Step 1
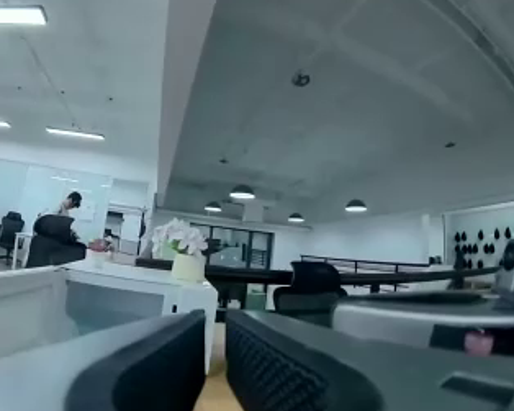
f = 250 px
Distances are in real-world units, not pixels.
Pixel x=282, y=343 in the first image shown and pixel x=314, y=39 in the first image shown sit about 8 ft from each other.
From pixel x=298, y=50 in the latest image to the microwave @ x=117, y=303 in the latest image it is 8 ft.
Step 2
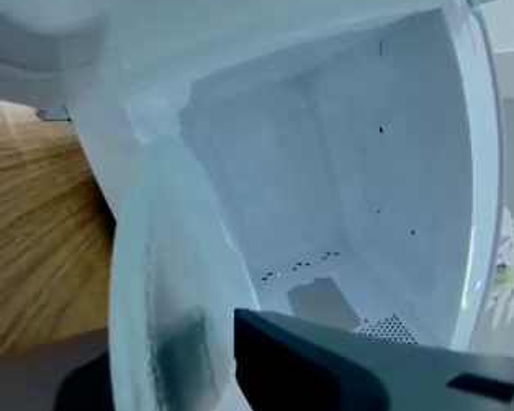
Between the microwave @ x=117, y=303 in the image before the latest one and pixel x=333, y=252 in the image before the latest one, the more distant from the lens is pixel x=333, y=252 in the image before the latest one.
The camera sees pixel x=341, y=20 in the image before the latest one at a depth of 6 ft.
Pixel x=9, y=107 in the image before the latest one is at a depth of 10 ft.
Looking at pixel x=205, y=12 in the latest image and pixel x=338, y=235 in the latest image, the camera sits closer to pixel x=205, y=12 in the latest image.
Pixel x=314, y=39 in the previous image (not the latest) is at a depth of 7 ft.
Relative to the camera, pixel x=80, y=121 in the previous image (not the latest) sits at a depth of 12 ft.
